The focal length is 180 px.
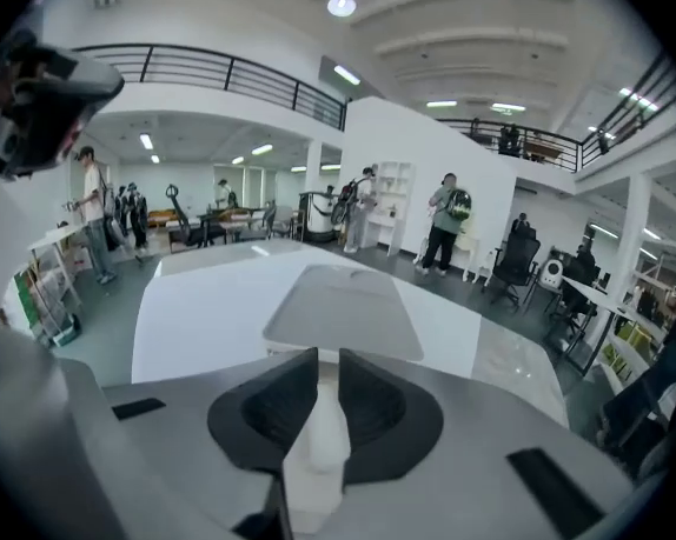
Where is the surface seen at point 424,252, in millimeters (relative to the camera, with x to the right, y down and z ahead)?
(1715, -344, 3334)

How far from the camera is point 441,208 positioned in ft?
8.622

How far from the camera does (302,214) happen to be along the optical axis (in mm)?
3680

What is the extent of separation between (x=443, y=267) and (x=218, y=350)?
3.409 metres

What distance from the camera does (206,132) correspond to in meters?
3.115

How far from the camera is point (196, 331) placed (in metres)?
0.302

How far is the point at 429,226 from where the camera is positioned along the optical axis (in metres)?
3.353

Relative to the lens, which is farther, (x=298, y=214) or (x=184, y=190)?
(x=184, y=190)

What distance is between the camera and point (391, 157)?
3481 millimetres

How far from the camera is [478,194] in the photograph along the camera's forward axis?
2634 mm

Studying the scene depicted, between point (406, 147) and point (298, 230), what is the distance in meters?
2.983

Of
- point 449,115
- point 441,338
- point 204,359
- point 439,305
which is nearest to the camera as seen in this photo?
point 204,359

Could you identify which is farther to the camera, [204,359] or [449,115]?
[449,115]

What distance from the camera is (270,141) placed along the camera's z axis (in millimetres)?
4247

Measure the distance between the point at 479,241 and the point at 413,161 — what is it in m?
2.063

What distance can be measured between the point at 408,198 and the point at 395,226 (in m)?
0.709

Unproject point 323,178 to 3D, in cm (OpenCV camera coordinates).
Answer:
(-68.0, -436.6, 785.4)

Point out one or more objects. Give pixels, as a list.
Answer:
- gray box (348,307)
